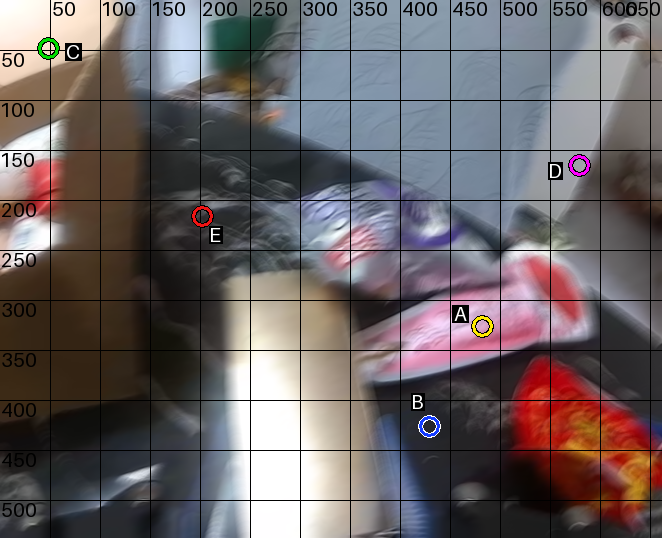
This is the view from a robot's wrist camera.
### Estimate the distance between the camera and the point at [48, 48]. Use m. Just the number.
0.208

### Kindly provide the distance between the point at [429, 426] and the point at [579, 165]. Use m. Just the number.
1.471

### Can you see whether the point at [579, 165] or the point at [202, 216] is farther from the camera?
point at [579, 165]

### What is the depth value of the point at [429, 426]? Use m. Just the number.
0.151

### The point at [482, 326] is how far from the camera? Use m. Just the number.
0.177

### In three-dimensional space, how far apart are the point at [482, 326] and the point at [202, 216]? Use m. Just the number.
0.171

